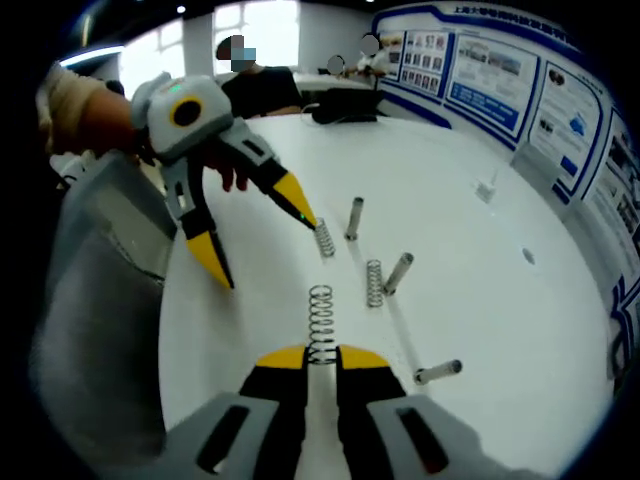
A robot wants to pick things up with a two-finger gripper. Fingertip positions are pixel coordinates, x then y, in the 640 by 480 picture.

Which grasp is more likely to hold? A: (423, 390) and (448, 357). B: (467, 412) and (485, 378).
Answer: A

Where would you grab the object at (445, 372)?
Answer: [[433, 354], [439, 390]]

